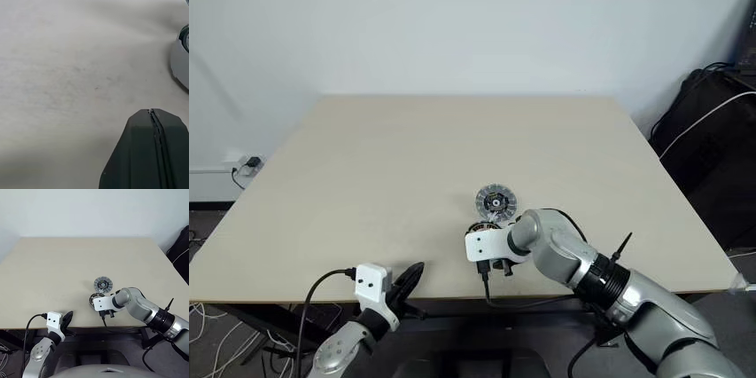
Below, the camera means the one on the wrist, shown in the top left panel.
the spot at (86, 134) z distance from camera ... 0.151 meters
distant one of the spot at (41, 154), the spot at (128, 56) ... the spot at (128, 56)
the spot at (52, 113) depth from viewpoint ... 0.159 meters
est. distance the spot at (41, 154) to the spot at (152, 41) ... 0.148 meters
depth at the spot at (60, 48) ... 0.205 meters
